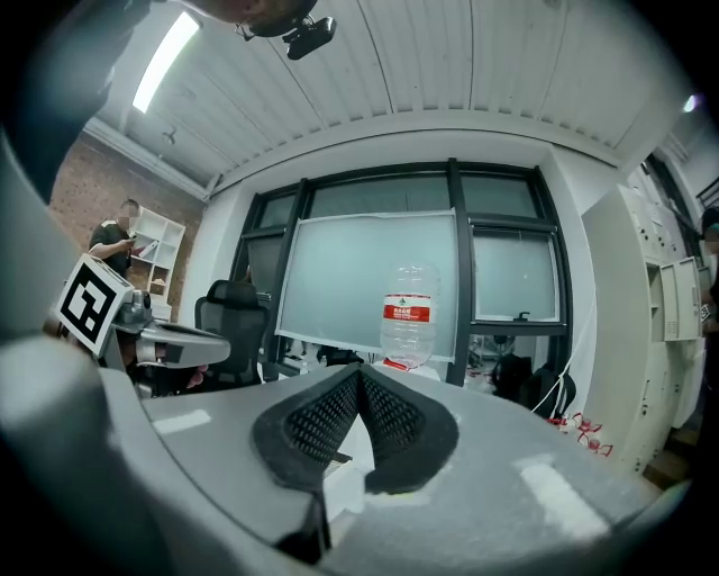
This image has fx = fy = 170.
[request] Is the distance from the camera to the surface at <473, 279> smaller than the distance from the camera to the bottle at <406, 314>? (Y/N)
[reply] N
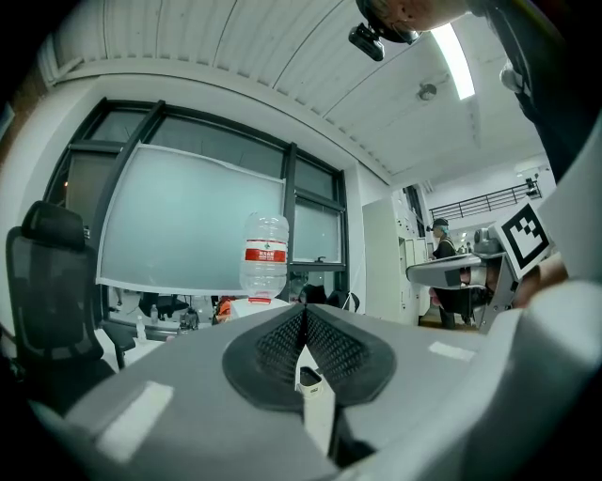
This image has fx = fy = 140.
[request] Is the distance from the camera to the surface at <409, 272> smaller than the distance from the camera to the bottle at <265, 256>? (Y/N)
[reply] Y
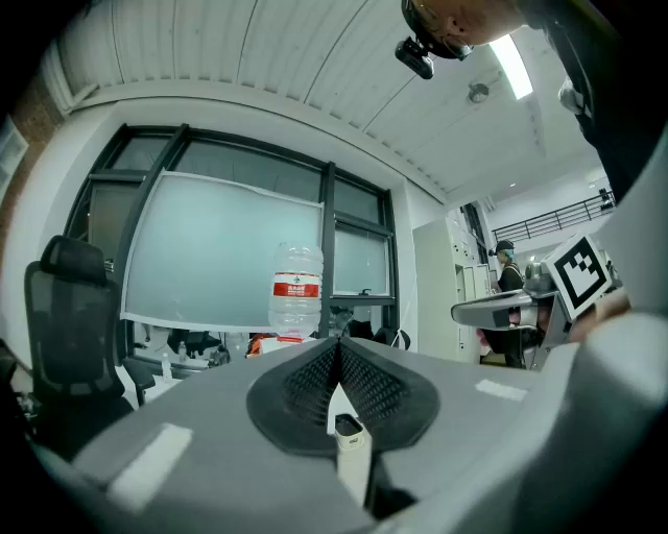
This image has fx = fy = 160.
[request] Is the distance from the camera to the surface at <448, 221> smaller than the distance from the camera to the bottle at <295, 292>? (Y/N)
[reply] N
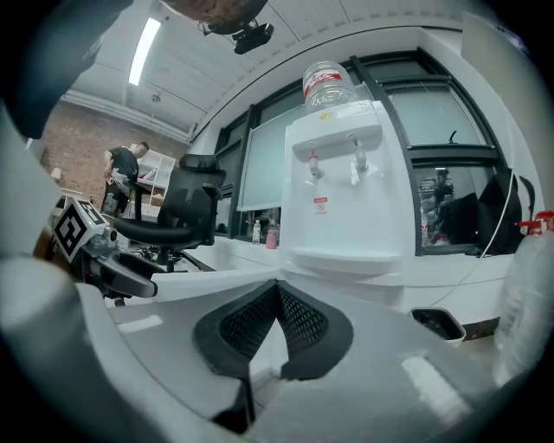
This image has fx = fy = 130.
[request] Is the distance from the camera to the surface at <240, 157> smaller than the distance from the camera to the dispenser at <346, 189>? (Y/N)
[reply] N
